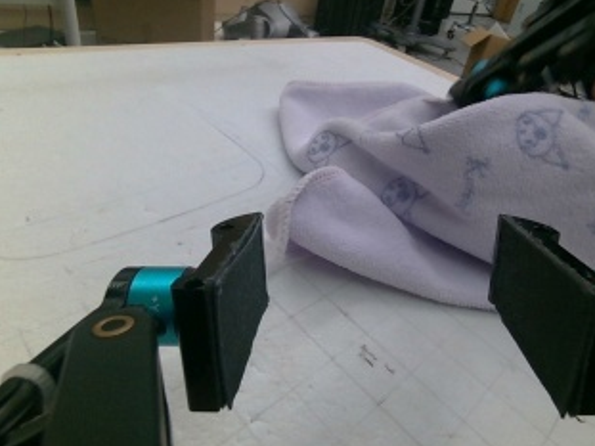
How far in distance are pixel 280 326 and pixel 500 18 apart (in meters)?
4.504

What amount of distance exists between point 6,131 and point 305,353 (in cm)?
21.1

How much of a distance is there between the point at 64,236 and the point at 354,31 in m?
2.921

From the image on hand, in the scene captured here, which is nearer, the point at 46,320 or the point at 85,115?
the point at 46,320

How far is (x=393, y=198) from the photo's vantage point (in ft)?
0.670

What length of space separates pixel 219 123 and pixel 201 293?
0.241 m

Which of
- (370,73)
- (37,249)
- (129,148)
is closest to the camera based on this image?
(37,249)

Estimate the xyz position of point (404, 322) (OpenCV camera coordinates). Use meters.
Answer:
(0.046, 0.042, 0.173)

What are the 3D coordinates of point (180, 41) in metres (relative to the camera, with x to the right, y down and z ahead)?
(-0.584, -0.919, 2.162)

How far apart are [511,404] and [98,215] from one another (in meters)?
0.192

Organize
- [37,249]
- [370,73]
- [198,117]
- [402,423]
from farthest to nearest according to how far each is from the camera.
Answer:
[370,73]
[198,117]
[37,249]
[402,423]

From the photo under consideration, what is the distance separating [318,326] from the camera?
0.165 metres

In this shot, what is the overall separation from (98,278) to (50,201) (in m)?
0.058

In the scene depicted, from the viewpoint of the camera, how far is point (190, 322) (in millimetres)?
71

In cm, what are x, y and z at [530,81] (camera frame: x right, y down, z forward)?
(12.3, -7.5, 20.8)

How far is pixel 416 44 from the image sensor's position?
11.029ft

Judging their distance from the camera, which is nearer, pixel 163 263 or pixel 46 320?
pixel 46 320

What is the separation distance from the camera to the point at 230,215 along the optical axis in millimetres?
213

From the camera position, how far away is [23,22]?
194.8 cm

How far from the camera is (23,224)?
18.8 cm

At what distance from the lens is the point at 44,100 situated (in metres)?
0.281

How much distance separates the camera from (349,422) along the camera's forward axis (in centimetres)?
13.5

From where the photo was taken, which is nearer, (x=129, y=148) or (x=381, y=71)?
(x=129, y=148)
